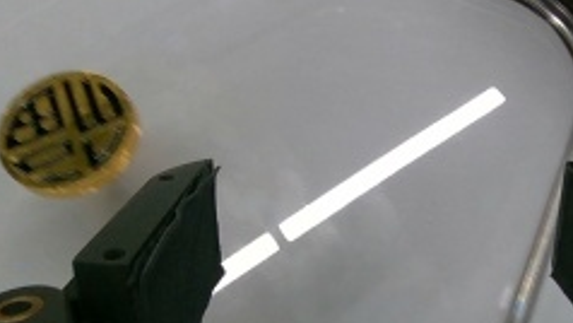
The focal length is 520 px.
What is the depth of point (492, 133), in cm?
16.9
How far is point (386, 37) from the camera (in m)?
0.183
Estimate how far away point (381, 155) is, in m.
0.165
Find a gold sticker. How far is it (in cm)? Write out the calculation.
Pixel: (66, 133)
Edge pixels: (20, 181), (116, 86)
Size in the image = √((116 − 20)² + (181 − 86)²) = 135 px
Real size ≈ 3.3 cm
Distance from the camera = focal length × real size / size in the image = 520 × 3.3 / 135 = 12.7 cm
